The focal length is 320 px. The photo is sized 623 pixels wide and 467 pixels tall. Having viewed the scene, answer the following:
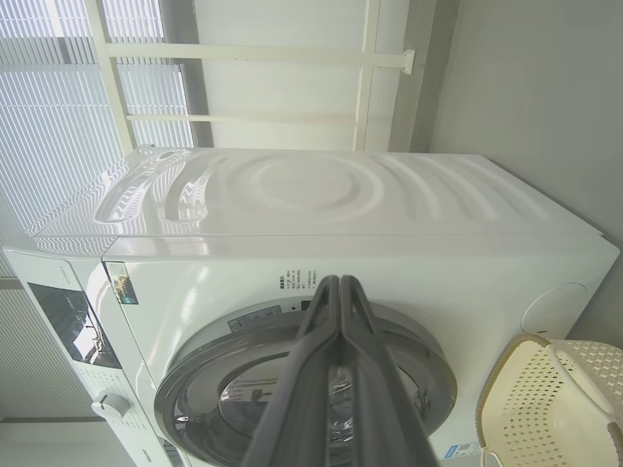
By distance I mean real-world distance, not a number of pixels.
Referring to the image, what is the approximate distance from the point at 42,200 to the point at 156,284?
154.4 centimetres

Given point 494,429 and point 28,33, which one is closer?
point 494,429

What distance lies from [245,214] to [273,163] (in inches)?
10.48

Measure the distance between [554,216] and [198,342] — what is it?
1.994ft

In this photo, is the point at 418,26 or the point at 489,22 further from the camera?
the point at 418,26

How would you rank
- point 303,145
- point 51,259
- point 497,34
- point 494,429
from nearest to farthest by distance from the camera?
point 51,259, point 494,429, point 497,34, point 303,145

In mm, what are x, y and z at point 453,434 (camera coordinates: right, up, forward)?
(309, -441, 640)

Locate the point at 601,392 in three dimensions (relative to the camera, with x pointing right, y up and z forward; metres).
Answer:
(0.353, -0.192, 0.340)

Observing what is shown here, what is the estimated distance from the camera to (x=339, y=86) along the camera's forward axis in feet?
4.127

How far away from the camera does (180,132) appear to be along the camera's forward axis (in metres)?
1.373

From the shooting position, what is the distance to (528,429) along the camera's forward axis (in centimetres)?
55.4

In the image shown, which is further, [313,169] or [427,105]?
[427,105]

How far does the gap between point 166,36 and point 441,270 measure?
4.274 feet

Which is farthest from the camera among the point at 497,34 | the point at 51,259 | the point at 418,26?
the point at 418,26

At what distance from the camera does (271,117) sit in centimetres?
129.4

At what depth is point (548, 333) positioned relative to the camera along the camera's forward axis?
497mm

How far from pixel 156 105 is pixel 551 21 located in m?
1.313

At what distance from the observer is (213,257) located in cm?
39.3

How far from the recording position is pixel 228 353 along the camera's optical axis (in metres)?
0.406

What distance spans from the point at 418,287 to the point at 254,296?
8.86 inches

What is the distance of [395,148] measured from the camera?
131.9 cm

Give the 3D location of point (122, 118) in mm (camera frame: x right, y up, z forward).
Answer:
(-711, 432, 1259)

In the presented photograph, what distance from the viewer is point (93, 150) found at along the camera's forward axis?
144.6 centimetres
